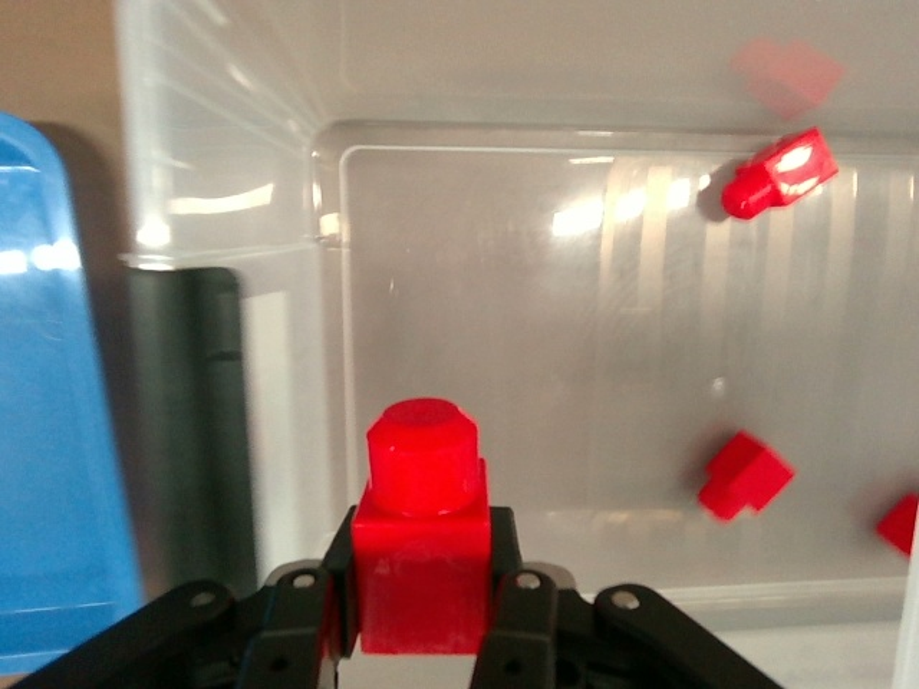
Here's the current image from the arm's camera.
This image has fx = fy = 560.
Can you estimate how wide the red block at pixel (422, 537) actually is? About 31 mm.
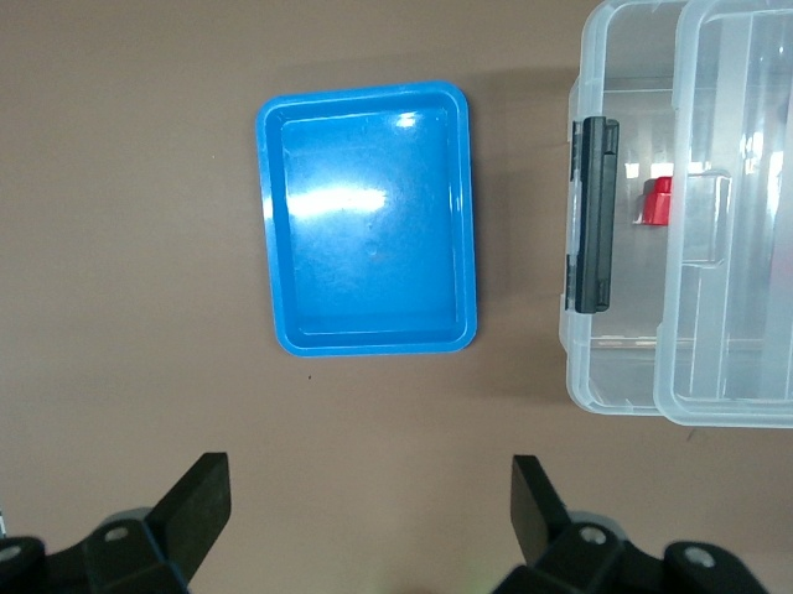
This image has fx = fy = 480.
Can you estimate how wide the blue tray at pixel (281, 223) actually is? About 266 mm.
